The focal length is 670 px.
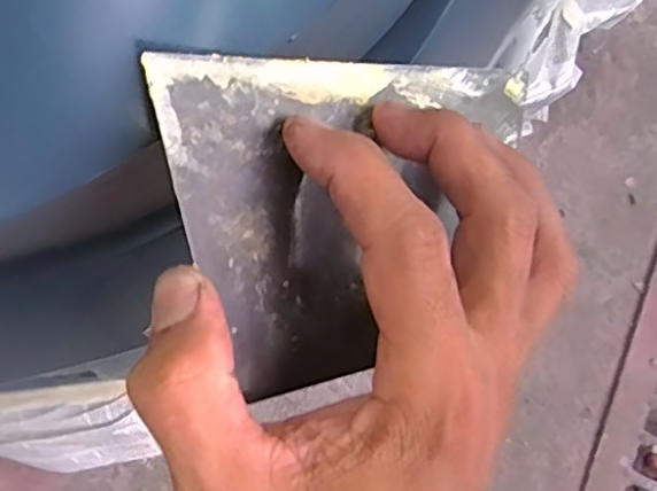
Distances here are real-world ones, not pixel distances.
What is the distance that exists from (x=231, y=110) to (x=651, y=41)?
93.6 cm

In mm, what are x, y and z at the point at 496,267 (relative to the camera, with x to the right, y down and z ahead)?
(46, 6, 183)

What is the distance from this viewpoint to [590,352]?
0.872 meters

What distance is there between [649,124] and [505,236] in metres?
0.856

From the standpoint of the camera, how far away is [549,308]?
0.680 ft

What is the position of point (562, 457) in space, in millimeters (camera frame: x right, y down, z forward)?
(298, 270, 854)

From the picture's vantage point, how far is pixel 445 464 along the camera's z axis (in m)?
0.172

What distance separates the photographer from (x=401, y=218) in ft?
0.549

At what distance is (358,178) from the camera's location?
0.172 m

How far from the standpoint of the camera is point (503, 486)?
85.8 centimetres

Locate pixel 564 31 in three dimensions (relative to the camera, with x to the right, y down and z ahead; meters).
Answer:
(0.207, -0.188, 0.587)

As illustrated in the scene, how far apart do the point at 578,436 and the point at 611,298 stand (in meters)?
0.184

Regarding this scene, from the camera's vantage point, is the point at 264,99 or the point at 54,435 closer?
the point at 264,99

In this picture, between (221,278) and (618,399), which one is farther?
(618,399)

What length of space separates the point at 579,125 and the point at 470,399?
2.754 feet

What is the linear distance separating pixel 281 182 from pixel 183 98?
3.8cm

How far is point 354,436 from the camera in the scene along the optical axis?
17.5 cm

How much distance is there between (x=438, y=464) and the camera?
0.563 feet

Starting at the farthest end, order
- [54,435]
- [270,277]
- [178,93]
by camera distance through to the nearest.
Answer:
[54,435] > [270,277] > [178,93]

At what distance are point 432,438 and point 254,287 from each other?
65mm

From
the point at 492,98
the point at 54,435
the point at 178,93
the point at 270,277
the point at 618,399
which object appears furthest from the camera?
the point at 618,399

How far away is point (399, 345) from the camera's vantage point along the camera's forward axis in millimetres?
169
